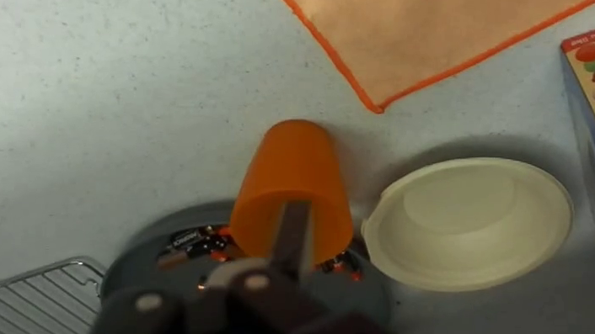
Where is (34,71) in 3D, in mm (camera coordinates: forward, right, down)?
(417, -169, -62)

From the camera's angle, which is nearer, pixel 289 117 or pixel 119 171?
pixel 289 117

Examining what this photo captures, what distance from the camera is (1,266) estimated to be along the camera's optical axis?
57.7 centimetres

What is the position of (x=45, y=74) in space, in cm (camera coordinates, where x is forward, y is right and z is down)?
(41.8, -16.3, -6.1)

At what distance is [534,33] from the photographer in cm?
37.4

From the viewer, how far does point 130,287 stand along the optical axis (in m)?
0.54

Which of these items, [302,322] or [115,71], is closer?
[302,322]

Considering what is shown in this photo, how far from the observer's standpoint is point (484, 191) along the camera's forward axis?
0.47 m

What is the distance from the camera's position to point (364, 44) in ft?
1.27

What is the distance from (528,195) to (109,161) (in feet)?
1.04

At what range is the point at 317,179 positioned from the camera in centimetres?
37.5

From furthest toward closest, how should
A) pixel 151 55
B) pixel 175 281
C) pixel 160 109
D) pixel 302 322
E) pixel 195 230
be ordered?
pixel 175 281
pixel 195 230
pixel 160 109
pixel 151 55
pixel 302 322

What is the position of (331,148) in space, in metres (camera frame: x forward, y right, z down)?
(0.435, 0.025, -0.013)

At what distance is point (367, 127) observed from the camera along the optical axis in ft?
1.44

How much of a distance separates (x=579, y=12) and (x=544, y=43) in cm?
2.8

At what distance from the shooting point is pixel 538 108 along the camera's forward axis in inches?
16.44

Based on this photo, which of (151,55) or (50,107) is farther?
(50,107)

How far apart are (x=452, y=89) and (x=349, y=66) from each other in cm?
7.3

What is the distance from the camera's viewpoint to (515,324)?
603 millimetres

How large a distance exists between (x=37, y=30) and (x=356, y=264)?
29.7cm

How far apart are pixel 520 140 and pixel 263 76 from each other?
19.2cm

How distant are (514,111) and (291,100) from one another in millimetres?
156

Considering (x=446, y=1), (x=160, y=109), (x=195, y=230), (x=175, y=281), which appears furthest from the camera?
(x=175, y=281)
